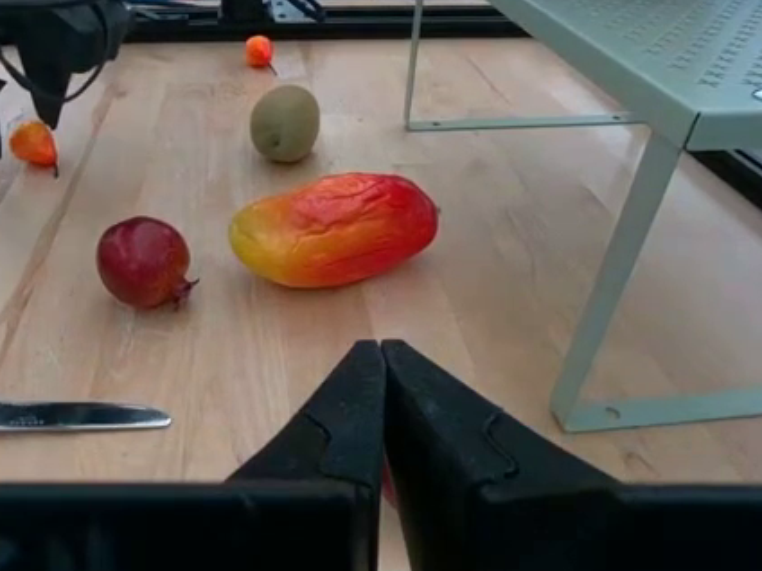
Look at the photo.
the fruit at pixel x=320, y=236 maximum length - 12 centimetres
